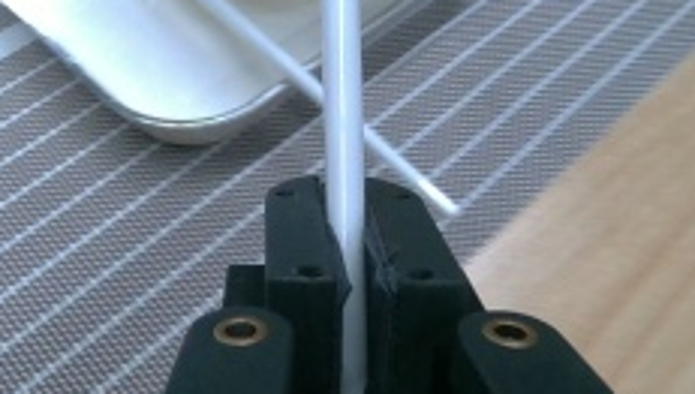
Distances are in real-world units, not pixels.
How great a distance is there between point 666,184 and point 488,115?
57mm

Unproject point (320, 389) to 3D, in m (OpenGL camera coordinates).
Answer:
(-0.004, -0.025, -0.082)

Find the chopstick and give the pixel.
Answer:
(341,94)

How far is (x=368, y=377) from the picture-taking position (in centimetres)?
8.9

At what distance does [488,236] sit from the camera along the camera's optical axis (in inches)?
7.48

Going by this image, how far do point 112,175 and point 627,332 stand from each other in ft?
0.49

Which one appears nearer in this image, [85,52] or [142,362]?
[142,362]

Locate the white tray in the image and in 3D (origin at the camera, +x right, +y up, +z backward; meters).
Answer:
(154, 79), at (-0.062, 0.037, -0.207)

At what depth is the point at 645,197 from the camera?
0.664 ft

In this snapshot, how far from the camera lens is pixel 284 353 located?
0.231 feet

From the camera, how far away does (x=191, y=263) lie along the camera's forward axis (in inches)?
6.95

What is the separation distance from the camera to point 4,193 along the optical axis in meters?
0.18

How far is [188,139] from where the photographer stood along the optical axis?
0.619 ft

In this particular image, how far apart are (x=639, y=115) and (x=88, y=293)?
0.18m

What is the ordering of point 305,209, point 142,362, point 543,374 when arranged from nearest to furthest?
point 543,374 < point 305,209 < point 142,362

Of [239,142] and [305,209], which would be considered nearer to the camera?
[305,209]

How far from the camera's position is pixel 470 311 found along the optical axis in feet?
0.28

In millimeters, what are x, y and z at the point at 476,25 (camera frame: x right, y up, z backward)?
(44, 59, -235)
